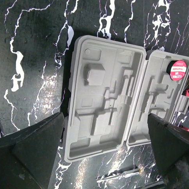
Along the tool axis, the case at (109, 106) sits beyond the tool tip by 8 centimetres.
